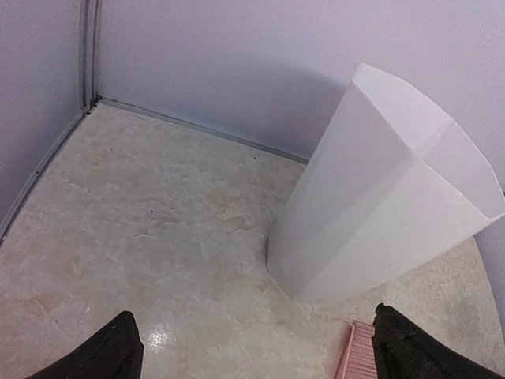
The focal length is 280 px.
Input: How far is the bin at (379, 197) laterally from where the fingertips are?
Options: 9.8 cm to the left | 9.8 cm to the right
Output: 9.8 cm to the right
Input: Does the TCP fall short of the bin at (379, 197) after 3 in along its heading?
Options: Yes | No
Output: Yes
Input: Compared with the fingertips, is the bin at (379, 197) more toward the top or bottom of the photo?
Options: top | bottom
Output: top
